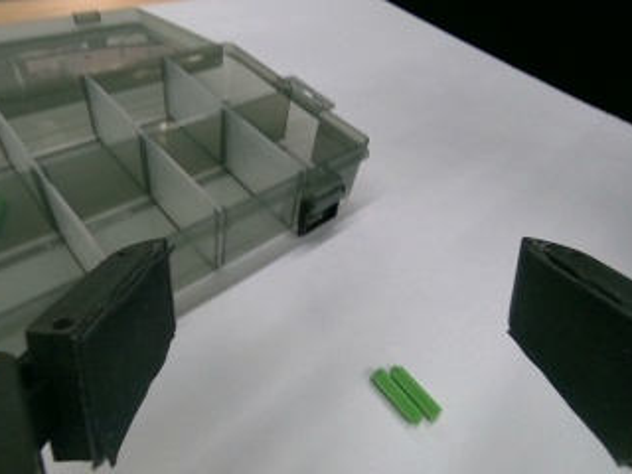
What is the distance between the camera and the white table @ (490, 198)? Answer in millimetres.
Approximately 286 mm.
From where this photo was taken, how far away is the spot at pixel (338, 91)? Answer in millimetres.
Approximately 346 mm.
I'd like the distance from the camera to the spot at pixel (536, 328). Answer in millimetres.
Approximately 90 mm.
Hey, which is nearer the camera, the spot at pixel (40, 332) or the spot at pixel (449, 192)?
The spot at pixel (40, 332).
